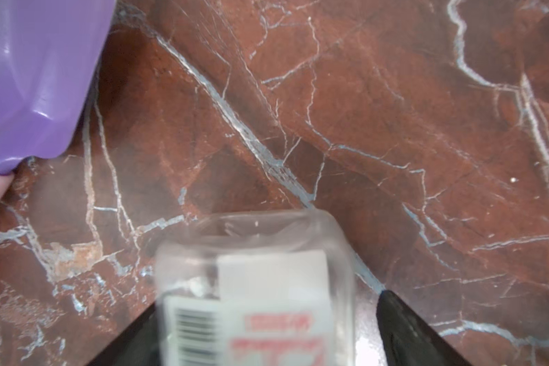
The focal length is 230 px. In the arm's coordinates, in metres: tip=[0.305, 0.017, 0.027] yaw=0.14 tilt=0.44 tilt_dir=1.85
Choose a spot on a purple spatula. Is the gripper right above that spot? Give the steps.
Purple spatula: at (30, 18)
Where the gripper would land: (277, 283)
Gap right in the image ≈ -0.099 m
Gap up in the image ≈ 0.111 m
Image right, in the arm's axes = (cos(yaw), sin(yaw)) = (cos(0.14), sin(0.14)) = (0.990, 0.140)
Image up, in the arm's axes = (-sin(yaw), cos(yaw)) = (-0.140, 0.990)
Move = gap right * image right + gap up * image up = -0.099 * (0.990, 0.140) + 0.111 * (-0.140, 0.990) = (-0.114, 0.096) m
Target = tip + move = (0.305, 0.017) + (-0.114, 0.096) = (0.191, 0.113) m
Distance to move = sqrt((-0.114)^2 + 0.096^2) = 0.149 m
Lined up (within 0.02 m)? 0.149 >= 0.02, so no
